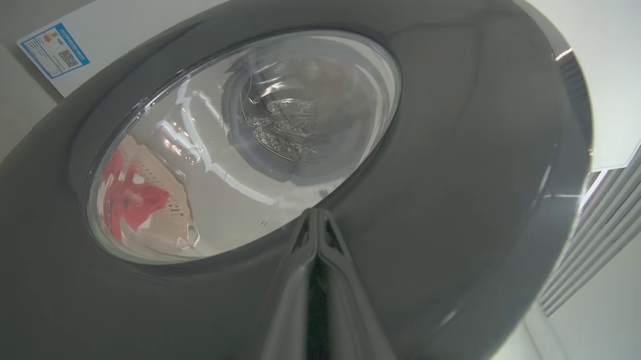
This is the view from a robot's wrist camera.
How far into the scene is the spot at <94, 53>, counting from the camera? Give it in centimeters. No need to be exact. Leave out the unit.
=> 33
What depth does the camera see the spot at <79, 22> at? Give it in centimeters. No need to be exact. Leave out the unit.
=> 30
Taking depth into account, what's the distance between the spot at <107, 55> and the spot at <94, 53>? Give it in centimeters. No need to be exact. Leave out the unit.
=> 2
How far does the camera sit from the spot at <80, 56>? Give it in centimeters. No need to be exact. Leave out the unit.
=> 33
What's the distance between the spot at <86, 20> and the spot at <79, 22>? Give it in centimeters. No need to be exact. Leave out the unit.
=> 1
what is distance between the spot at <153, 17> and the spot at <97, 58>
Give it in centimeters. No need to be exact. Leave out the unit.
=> 11
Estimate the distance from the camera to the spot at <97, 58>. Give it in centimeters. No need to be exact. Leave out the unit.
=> 33
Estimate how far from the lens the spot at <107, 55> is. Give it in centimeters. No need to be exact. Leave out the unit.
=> 33
